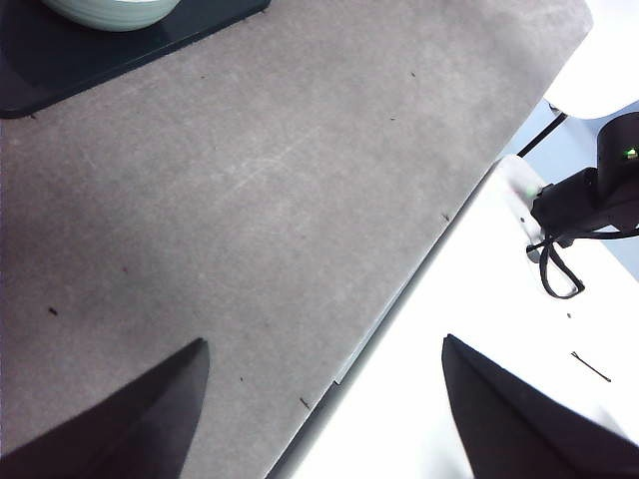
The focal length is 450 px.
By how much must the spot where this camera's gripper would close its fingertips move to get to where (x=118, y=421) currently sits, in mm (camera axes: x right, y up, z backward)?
(-38, -3, 42)

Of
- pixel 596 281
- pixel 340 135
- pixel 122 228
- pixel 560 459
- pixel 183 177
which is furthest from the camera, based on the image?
pixel 596 281

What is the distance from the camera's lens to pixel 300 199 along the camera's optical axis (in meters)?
0.350

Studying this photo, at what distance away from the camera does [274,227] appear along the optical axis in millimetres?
331

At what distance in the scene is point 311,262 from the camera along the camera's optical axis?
335mm

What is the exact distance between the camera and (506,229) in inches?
17.88

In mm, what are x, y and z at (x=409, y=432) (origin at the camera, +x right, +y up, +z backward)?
(59, -137, -325)

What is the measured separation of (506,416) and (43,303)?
0.246m

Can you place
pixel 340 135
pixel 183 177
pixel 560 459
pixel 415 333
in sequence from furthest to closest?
pixel 340 135, pixel 415 333, pixel 183 177, pixel 560 459

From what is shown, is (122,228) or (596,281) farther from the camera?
(596,281)

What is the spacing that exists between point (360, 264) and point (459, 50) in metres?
0.323

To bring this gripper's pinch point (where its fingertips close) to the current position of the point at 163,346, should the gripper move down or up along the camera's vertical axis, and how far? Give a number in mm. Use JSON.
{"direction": "down", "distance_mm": 33}

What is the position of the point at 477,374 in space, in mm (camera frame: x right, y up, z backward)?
(32, -29, -96)

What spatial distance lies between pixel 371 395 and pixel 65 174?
0.246 metres

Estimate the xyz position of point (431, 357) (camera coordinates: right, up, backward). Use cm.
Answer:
(8.2, -9.3, -35.7)

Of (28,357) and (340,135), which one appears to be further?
(340,135)

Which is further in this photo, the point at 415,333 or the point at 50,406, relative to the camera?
the point at 415,333

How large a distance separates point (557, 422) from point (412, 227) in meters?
0.323

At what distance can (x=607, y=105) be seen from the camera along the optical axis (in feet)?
3.604

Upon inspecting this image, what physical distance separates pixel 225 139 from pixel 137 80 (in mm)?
70

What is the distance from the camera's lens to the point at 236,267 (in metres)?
0.305

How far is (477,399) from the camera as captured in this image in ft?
0.319

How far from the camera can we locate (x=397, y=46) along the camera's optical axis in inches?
18.75

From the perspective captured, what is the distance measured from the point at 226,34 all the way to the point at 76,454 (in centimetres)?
36.4

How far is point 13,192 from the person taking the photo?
257 mm

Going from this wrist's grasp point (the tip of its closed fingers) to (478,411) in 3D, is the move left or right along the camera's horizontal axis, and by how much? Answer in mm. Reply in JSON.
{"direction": "right", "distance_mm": 31}

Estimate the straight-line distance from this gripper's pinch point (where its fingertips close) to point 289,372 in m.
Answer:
0.186
